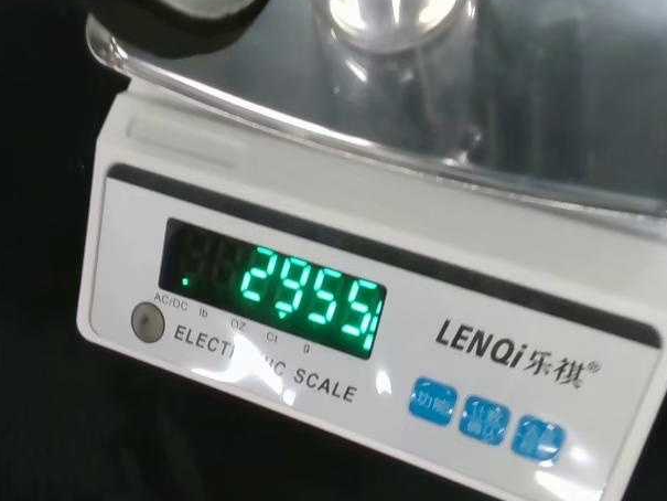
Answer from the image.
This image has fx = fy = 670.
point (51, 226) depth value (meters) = 0.278
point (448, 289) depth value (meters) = 0.199
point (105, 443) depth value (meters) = 0.251
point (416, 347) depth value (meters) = 0.205
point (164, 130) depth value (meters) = 0.219
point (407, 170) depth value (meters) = 0.195
